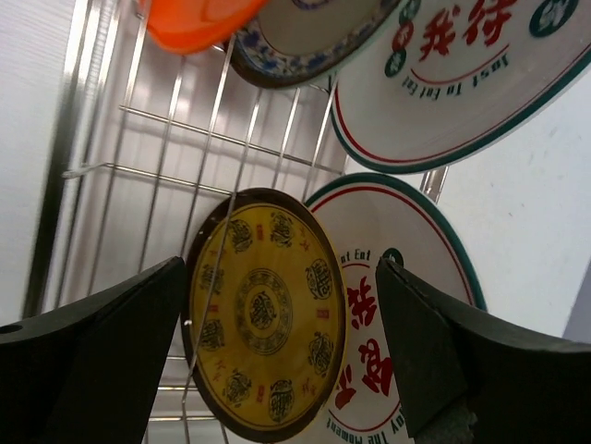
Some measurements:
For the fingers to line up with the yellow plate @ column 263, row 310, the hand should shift 15 millimeters to the left.
